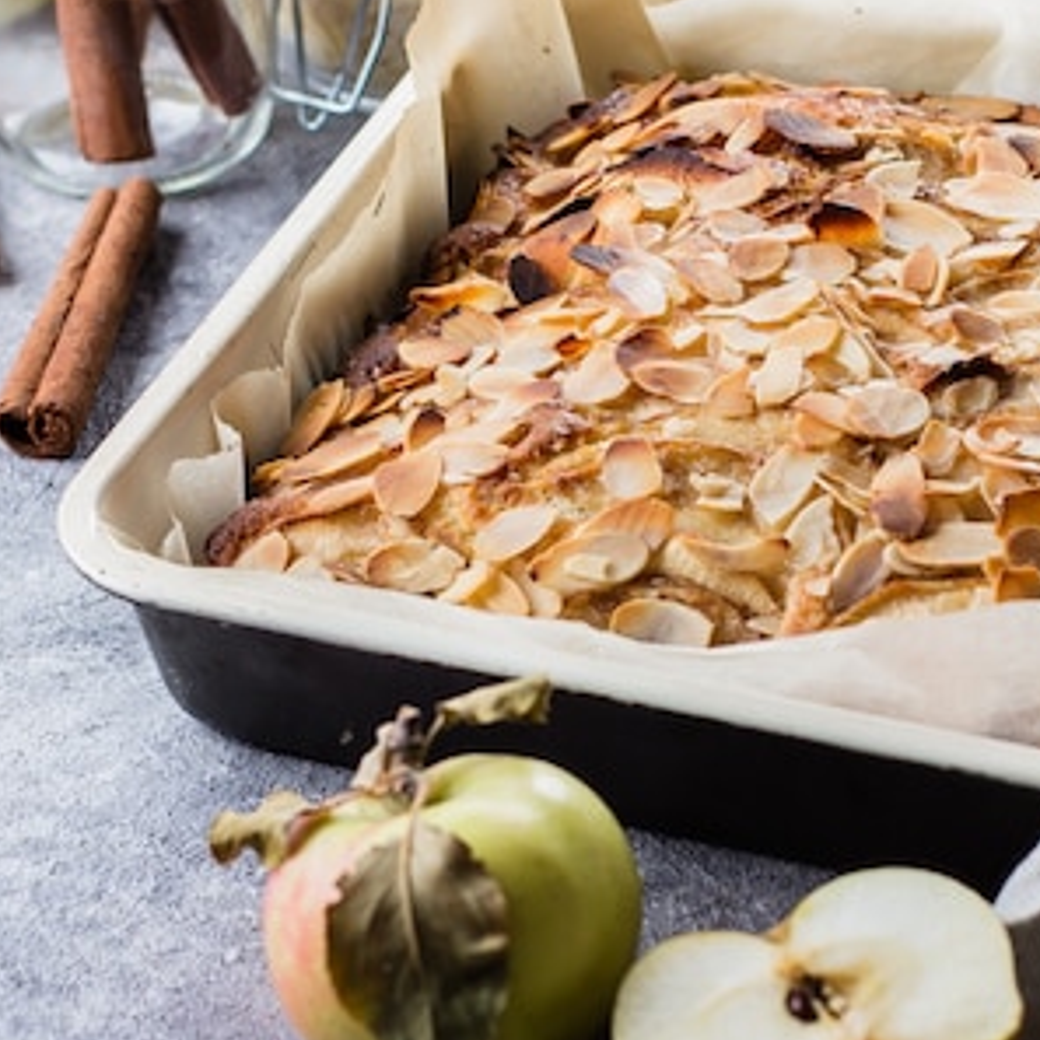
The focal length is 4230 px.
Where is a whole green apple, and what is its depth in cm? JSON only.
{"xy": [446, 922], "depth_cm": 72.1}
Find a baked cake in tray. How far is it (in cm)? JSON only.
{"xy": [912, 379], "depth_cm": 85.0}
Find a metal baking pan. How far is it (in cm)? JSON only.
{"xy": [677, 709], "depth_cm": 77.7}
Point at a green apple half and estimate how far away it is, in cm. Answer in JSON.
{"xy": [824, 1024], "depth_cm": 73.1}
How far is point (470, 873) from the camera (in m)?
0.722
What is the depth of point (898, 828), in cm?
78.5
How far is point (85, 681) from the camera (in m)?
0.884
